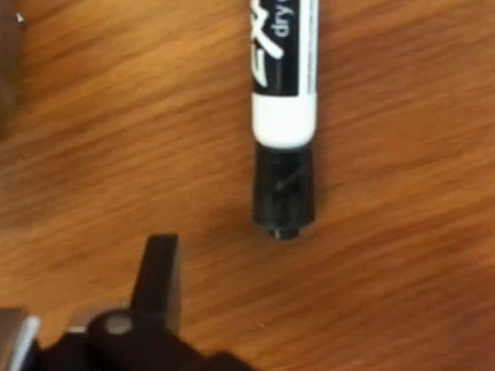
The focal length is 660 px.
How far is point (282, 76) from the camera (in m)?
0.179
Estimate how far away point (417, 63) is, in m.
0.189
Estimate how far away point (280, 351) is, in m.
0.225
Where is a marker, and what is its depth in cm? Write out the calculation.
Pixel: (285, 15)
Endpoints: (250, 45), (317, 47)
Size in the image = √((317 - 250)² + (47 - 45)²) = 67 px
Physical size ≈ 1.8 cm
Depth = focal length · physical size / size in the image = 660 · 1.8 / 67 = 17.7 cm
